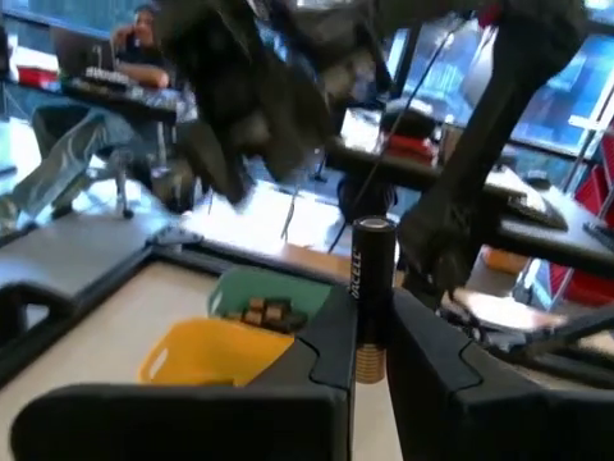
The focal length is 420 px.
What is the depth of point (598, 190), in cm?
203.1
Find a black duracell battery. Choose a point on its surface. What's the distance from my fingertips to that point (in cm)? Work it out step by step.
Where the fingertips would meet: pixel (357, 307), depth: about 11.0 cm
Black duracell battery: pixel (372, 234), depth: about 9.1 cm
Ahead = object depth - fingertip depth = 9.1 - 11.0 = -1.9 cm
Right of the fingertips: about 0.2 cm
Down from the fingertips: about -1.9 cm
Total distance = sqrt(ahead^2 + right^2 + down^2) = sqrt((-1.9)^2 + 0.2^2 + (-1.9)^2) = 2.7 cm
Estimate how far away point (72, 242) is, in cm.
206.3
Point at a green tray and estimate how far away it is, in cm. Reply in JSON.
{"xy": [247, 282], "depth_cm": 47.7}
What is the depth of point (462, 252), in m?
0.49
